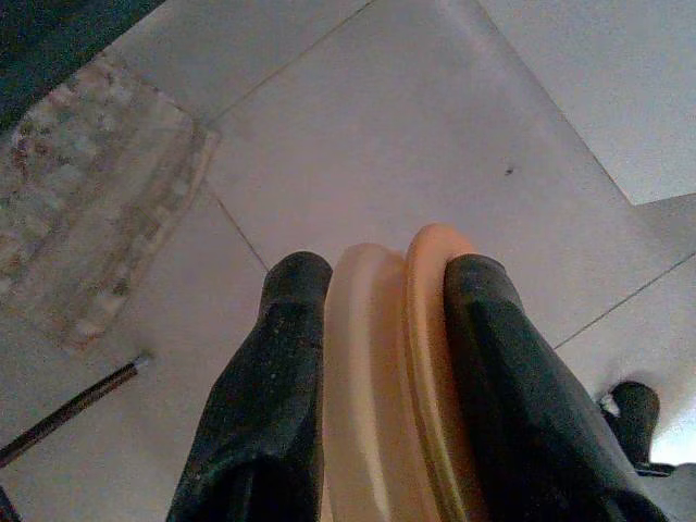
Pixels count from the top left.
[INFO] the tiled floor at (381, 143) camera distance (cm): 66.7
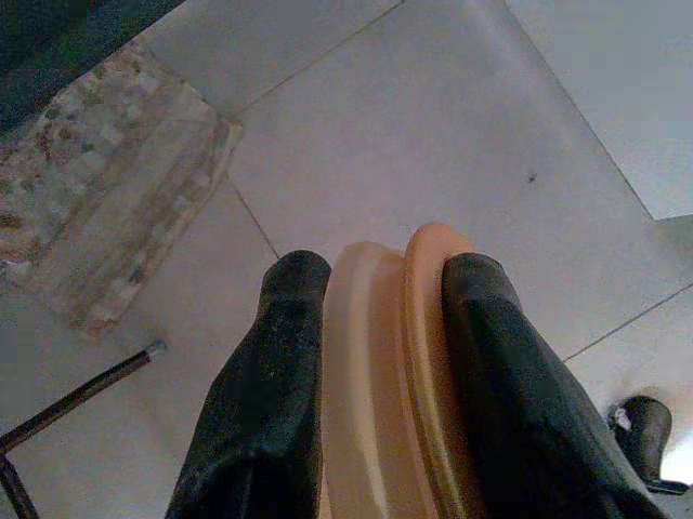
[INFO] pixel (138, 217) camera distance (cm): 69.5
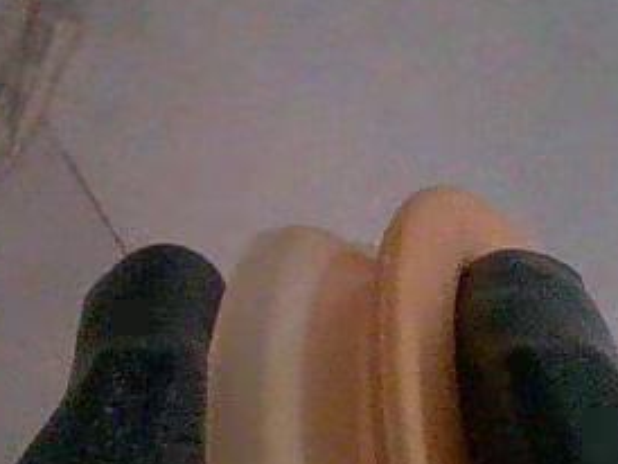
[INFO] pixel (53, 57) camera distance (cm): 69.5
